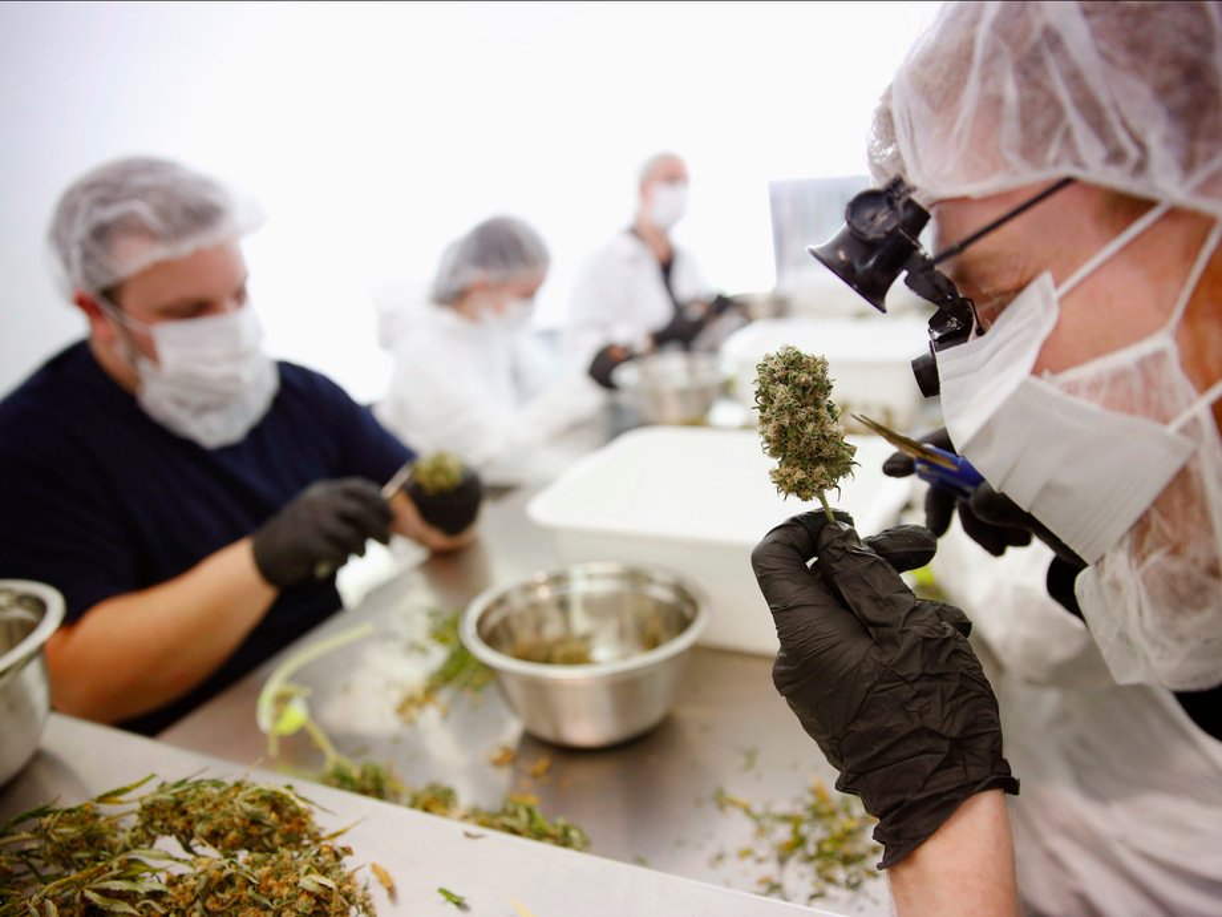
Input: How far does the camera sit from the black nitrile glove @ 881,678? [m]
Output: 0.55 metres
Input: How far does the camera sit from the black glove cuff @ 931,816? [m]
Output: 0.54 metres
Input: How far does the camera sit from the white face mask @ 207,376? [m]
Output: 1.06 metres
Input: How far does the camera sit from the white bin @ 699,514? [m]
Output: 1.07 metres
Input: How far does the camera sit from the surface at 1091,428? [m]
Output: 0.53 metres
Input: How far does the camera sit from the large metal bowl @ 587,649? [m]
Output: 0.92 metres
